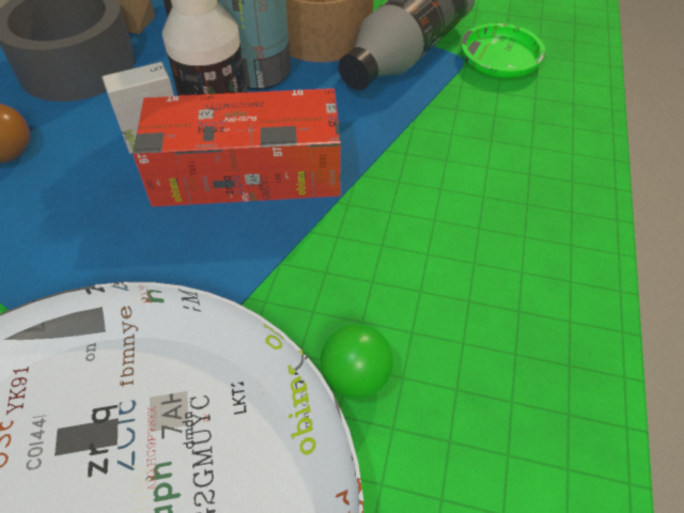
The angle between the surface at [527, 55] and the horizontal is 1 deg.
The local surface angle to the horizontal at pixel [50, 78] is 90 deg.
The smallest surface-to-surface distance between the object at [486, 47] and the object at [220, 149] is 5.8 inches.
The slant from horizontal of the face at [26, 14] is 90 deg.
